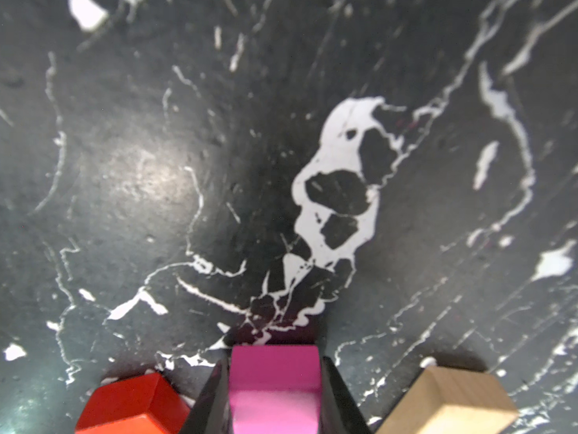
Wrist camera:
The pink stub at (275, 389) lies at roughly 7.7 cm from the camera.
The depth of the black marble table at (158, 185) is 6.5 cm.
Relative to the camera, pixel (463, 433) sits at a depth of 10.1 cm.
